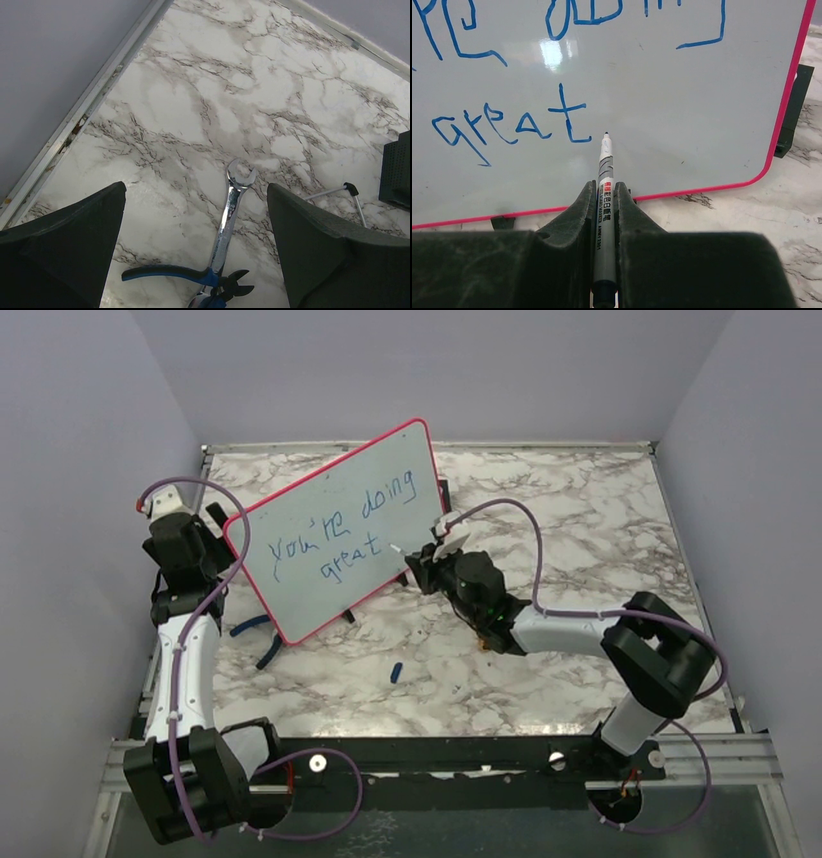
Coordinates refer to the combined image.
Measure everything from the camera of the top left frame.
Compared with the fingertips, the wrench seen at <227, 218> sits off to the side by 34 mm right.
